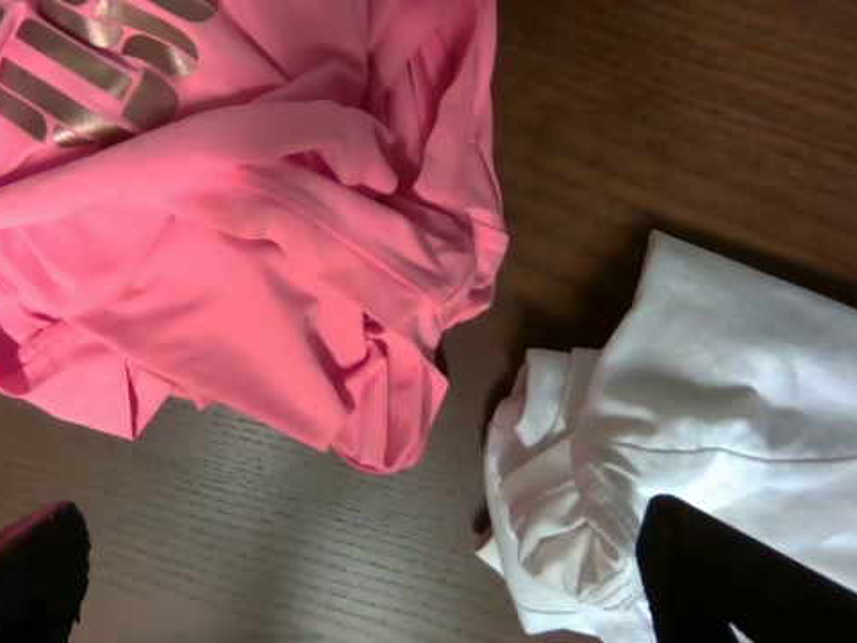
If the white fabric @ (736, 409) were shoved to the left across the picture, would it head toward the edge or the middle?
the middle
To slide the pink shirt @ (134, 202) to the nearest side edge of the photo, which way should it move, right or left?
left
